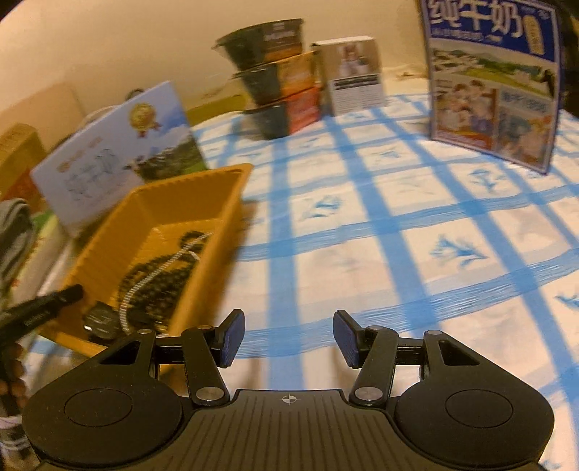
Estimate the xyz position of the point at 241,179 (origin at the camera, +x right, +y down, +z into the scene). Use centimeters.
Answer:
(-5.2, -8.0, 29.2)

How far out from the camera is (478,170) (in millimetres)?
306

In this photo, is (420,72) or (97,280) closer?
(97,280)

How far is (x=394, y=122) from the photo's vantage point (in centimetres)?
48.1

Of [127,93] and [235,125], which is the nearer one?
[235,125]

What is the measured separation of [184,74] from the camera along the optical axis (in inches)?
37.68

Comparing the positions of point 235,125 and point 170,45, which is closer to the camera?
point 235,125

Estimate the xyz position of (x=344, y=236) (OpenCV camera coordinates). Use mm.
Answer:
(60, -15, 282)

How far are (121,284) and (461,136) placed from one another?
55.4 centimetres

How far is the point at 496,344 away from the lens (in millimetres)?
153

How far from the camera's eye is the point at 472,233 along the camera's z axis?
0.236 meters

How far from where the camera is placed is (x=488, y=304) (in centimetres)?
17.8

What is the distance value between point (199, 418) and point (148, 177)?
433mm

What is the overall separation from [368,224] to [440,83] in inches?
11.14

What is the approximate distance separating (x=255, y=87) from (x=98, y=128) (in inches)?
12.71

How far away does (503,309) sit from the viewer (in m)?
0.170

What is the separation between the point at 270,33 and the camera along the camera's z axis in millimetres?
404

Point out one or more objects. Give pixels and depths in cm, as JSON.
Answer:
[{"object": "blue-and-white checked cloth", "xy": [380, 232], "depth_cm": 27.3}]
